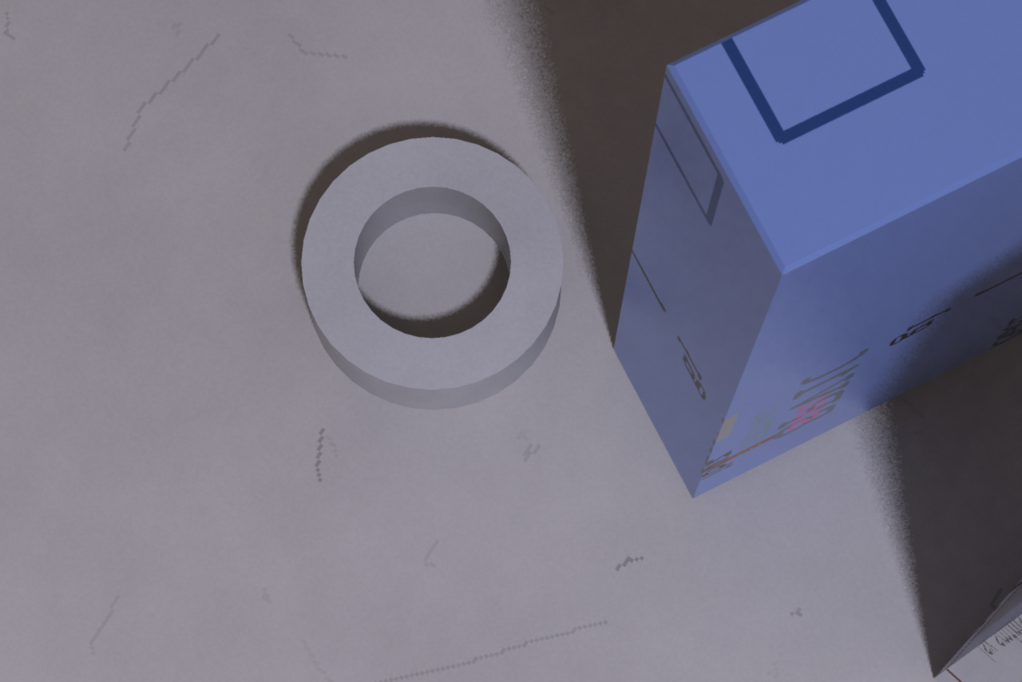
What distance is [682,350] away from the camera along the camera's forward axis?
0.488 meters

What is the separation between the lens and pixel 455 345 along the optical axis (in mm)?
544

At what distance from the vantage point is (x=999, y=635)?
1.573 ft

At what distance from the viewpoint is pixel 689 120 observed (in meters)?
0.396

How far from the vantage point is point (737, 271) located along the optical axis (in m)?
0.413

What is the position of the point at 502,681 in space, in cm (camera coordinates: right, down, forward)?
(-0.2, 6.9, 54.7)

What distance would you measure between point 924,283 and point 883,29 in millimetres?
69

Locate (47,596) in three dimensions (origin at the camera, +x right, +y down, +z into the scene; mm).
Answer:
(-95, 52, 550)

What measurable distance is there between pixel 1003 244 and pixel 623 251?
131 millimetres

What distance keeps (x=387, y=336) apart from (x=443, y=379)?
0.014 metres

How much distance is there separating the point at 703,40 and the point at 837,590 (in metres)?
0.122

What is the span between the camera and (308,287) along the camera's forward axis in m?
0.547

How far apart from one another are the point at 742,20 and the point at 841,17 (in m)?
0.189

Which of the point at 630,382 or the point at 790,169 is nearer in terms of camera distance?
the point at 790,169

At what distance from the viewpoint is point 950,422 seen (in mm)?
560

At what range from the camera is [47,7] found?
58.1 cm

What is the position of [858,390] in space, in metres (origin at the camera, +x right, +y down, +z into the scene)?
(0.068, 0.010, 0.527)

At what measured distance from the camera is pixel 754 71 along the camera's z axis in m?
0.392

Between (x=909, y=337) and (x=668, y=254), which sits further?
(x=909, y=337)

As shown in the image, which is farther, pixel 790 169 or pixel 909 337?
pixel 909 337

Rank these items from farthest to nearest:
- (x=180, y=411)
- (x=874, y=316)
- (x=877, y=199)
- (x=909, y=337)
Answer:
(x=180, y=411), (x=909, y=337), (x=874, y=316), (x=877, y=199)

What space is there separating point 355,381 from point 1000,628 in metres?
0.150

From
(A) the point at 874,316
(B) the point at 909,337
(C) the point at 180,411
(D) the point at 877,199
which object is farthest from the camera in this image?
(C) the point at 180,411
